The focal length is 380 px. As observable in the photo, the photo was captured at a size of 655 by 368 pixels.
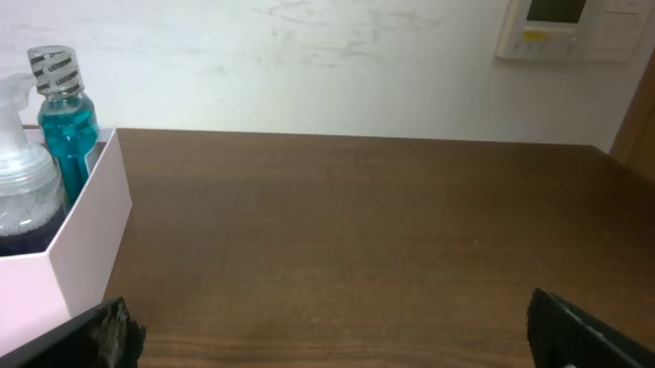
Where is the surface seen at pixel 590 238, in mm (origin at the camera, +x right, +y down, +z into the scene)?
(293, 60, 432)

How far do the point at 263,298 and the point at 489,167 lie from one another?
0.405m

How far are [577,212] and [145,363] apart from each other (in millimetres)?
497

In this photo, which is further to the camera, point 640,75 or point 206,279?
point 640,75

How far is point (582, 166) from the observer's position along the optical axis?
1.958 feet

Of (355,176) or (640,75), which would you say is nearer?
(355,176)

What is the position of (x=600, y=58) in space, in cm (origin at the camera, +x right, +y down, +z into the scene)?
(41.9, -19.4, 59.3)

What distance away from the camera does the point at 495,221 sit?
0.448 metres

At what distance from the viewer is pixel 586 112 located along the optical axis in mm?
647

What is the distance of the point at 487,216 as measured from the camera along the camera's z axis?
0.454 metres

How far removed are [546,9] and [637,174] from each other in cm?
28.4

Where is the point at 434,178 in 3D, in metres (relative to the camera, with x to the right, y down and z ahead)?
(0.146, -0.008, 0.529)

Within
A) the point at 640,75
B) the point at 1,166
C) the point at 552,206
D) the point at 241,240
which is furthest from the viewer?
the point at 640,75

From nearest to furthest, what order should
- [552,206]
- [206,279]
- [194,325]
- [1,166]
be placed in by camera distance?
1. [1,166]
2. [194,325]
3. [206,279]
4. [552,206]

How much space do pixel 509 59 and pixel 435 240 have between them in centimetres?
35.1

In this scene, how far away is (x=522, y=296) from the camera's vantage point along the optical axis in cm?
34.6

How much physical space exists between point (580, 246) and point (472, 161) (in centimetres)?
20.2

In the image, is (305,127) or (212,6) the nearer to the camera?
(212,6)

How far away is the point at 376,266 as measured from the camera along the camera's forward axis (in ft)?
1.198

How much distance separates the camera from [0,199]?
0.740ft

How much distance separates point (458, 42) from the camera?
1.869 ft

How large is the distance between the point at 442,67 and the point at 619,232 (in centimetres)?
31.5

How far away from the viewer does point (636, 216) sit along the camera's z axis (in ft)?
1.574
